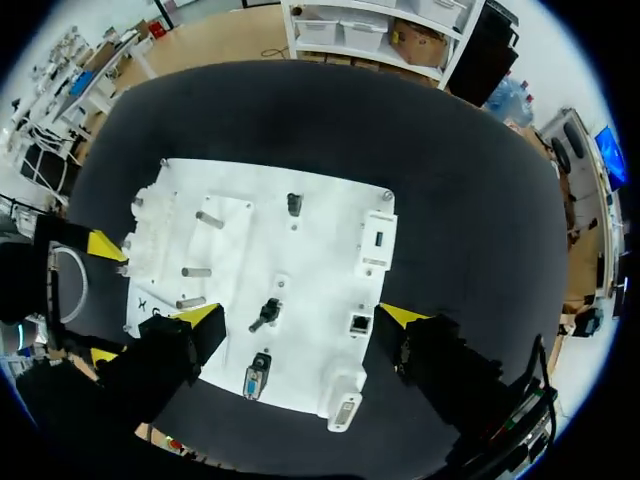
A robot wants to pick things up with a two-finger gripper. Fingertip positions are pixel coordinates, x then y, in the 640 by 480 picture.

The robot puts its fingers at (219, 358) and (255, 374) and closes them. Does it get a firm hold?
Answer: No

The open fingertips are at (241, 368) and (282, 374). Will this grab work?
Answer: Yes

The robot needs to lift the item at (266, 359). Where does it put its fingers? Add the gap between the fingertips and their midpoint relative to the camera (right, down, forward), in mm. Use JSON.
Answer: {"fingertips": [[242, 365], [281, 375]], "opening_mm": 38, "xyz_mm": [-44, 126, 163]}

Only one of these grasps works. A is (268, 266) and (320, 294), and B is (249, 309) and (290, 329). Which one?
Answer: B

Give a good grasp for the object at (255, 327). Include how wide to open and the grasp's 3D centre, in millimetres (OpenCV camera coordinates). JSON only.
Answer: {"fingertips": [[256, 302], [289, 323]], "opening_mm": 35, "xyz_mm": [-32, 70, 177]}

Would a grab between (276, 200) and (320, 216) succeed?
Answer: Yes

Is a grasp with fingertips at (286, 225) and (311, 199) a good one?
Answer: Yes

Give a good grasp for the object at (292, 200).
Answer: [[281, 205], [313, 215]]

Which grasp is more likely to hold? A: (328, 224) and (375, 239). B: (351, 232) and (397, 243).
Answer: B

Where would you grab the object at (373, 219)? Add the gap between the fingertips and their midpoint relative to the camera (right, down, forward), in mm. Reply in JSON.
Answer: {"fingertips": [[347, 236], [399, 248]], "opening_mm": 51, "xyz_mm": [60, 8, 187]}

